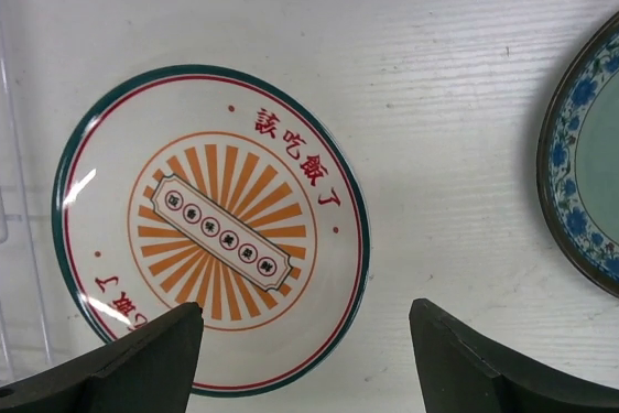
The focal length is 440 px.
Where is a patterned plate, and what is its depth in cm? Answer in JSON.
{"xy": [603, 164], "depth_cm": 20.3}
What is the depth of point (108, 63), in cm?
23.9
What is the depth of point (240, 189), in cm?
23.3
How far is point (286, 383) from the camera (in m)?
0.24
